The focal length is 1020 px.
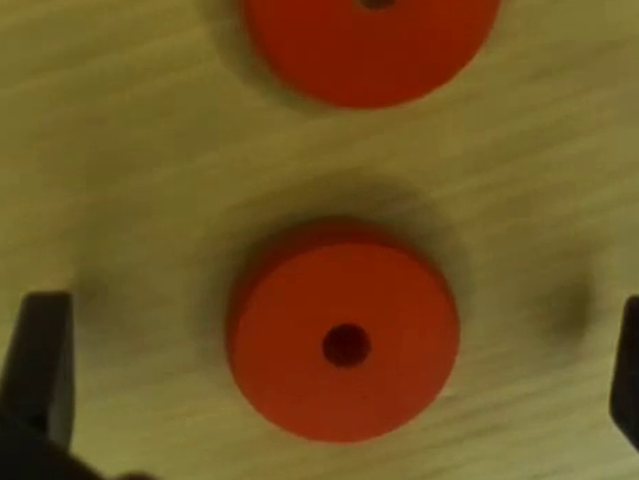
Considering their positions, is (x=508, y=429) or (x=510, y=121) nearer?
(x=510, y=121)

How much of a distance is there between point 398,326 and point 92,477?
0.234ft

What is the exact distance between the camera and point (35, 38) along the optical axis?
0.15 meters

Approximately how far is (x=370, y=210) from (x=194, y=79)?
3.6cm

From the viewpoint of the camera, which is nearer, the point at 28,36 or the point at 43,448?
the point at 43,448

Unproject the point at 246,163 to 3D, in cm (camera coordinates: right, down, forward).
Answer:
(-1.2, -1.2, 16.2)

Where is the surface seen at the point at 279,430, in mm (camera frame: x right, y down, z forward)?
(-7, 33, 181)

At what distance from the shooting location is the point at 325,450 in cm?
18.3

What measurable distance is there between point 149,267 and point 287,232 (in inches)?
0.92

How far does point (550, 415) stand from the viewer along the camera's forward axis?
18.6 centimetres

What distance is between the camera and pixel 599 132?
6.63 inches

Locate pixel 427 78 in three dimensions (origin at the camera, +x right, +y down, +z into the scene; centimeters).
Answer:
(1.5, -2.3, 15.0)

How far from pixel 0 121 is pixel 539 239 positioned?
89 mm

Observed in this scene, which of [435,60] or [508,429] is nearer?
[435,60]

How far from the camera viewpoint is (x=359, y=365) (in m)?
0.17

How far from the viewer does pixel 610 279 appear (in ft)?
0.58

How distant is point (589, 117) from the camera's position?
167 mm

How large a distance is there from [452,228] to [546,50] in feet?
0.10

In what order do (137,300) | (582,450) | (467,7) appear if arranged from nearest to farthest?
(467,7) < (137,300) < (582,450)

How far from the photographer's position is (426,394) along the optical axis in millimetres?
170

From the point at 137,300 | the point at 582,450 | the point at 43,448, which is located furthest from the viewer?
the point at 582,450

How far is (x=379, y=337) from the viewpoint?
0.541ft

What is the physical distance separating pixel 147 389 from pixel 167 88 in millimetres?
53
